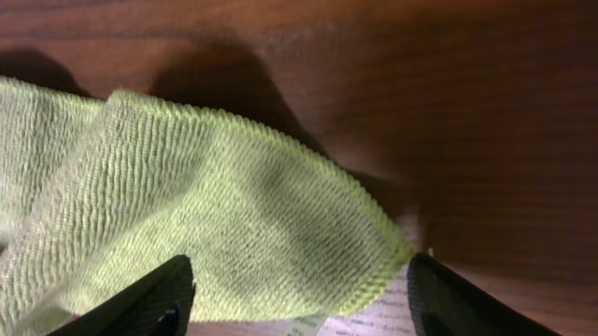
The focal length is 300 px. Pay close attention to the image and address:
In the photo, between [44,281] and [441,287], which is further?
[44,281]

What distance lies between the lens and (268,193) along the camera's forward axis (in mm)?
109

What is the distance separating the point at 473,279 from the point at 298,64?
0.094 m

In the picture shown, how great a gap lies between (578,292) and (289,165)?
0.096m

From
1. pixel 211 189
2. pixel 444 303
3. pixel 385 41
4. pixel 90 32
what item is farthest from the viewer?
pixel 90 32

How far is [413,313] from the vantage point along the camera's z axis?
0.304 ft

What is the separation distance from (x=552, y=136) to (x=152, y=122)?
0.122 metres

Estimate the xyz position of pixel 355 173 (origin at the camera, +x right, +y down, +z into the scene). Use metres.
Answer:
(0.021, 0.002, 0.108)

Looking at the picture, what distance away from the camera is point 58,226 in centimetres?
11.3

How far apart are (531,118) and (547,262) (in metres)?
0.044

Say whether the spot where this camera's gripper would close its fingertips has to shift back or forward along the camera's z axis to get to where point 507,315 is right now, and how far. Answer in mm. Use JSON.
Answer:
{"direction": "back", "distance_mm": 36}

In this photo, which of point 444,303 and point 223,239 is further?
point 223,239

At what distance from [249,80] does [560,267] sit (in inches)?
4.65

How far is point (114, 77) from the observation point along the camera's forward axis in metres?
0.140

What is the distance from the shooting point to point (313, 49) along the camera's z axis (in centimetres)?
10.4

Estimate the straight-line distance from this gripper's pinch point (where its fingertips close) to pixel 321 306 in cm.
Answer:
2.2

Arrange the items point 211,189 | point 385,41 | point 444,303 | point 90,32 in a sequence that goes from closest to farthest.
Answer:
point 444,303 < point 385,41 < point 211,189 < point 90,32

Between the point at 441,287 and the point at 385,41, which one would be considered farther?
the point at 385,41

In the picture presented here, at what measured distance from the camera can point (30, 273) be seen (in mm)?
119

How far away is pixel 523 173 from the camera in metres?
0.089

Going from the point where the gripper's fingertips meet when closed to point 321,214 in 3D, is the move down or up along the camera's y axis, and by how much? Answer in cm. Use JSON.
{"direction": "up", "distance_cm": 1.8}

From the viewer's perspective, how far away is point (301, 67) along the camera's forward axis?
107 mm

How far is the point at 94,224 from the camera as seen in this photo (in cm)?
11.3

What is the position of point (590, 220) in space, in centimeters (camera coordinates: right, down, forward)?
(8.3, 1.5, 8.5)

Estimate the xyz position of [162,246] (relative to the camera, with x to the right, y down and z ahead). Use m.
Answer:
(-0.060, 0.036, 0.136)

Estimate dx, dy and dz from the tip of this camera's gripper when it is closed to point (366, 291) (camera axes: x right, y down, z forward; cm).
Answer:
(2.4, 0.7, 0.6)
